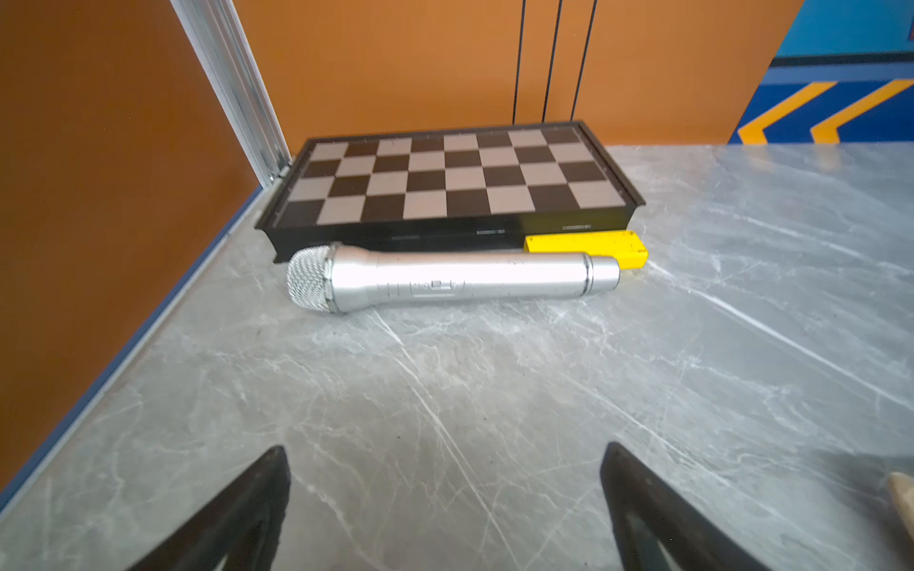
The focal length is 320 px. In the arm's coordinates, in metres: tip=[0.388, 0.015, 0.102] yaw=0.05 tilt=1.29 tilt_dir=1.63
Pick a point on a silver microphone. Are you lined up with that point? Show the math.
Silver microphone: pixel (445, 280)
Spot straight below the gripper: (453, 530)
Offset right in the image ≈ -0.003 m
Offset up in the image ≈ 0.127 m
Image right, in the arm's axes = (cos(yaw), sin(yaw)) = (cos(0.05), sin(0.05)) = (0.999, 0.050)
Image up, in the arm's axes = (-sin(yaw), cos(yaw)) = (-0.050, 0.999)
Move = offset right × image right + offset up × image up = -0.003 × (0.999, 0.050) + 0.127 × (-0.050, 0.999) = (-0.009, 0.127) m
New position = tip + move = (0.388, 0.015) + (-0.009, 0.127) = (0.379, 0.142) m
Distance to move = √((-0.009)² + 0.127²) = 0.127 m
Lined up (within 0.02 m)? 0.127 ≥ 0.02, so no
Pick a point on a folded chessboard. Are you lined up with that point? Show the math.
Folded chessboard: pixel (445, 172)
Spot straight below the gripper: (453, 530)
Offset right in the image ≈ -0.002 m
Offset up in the image ≈ 0.250 m
Image right, in the arm's axes = (cos(yaw), sin(yaw)) = (cos(0.05), sin(0.05)) = (0.999, 0.050)
Image up, in the arm's axes = (-sin(yaw), cos(yaw)) = (-0.050, 0.999)
Move = offset right × image right + offset up × image up = -0.002 × (0.999, 0.050) + 0.250 × (-0.050, 0.999) = (-0.014, 0.250) m
New position = tip + move = (0.388, 0.015) + (-0.014, 0.250) = (0.374, 0.265) m
Distance to move = √((-0.014)² + 0.250²) = 0.250 m
Lined up (within 0.02 m)? 0.250 ≥ 0.02, so no
